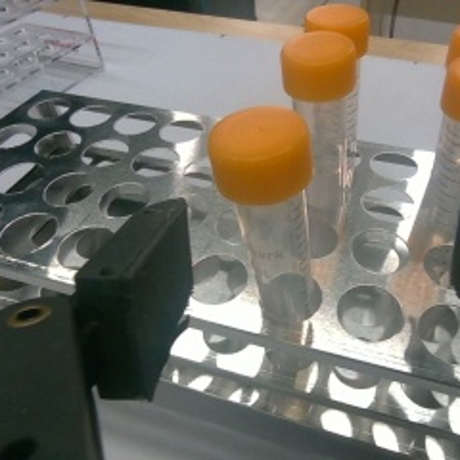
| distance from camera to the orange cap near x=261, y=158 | 3.1 inches |
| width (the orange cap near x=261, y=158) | 0.8 inches |
